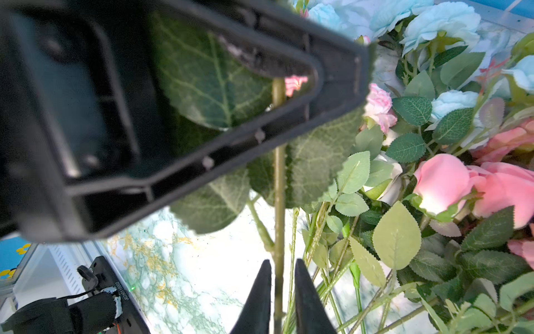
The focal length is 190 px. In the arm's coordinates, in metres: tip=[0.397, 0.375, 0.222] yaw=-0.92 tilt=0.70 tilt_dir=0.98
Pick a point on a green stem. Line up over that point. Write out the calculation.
Green stem: pixel (279, 284)
Where the gripper would land: (278, 269)
Offset right in the image ~ 0.003 m
Offset up in the image ~ -0.003 m
Image right, in the arm's axes = (cos(yaw), sin(yaw)) = (cos(-0.92), sin(-0.92)) = (0.606, -0.796)
Image up, in the arm's axes = (-sin(yaw), cos(yaw)) = (0.796, 0.606)
Move = offset right * image right + offset up * image up = 0.003 * (0.606, -0.796) + (-0.003) * (0.796, 0.606) = (-0.001, -0.004) m
New position = tip + move = (0.397, 0.375) + (-0.001, -0.004) = (0.396, 0.371) m
Length of the move = sqrt((-0.001)**2 + (-0.004)**2) = 0.004 m
Lined up already (within 0.02 m)? 0.004 < 0.02, so yes
